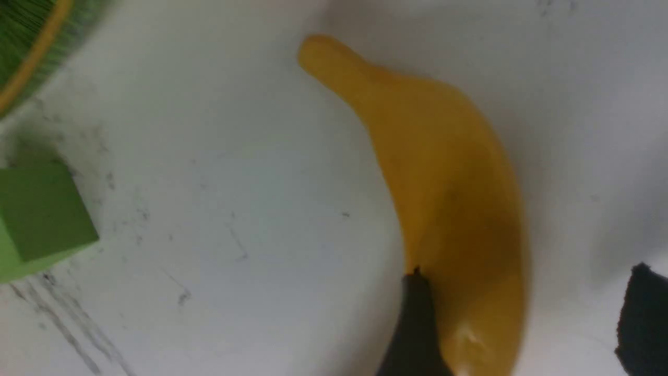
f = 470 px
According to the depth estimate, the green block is 173 mm from the camera.
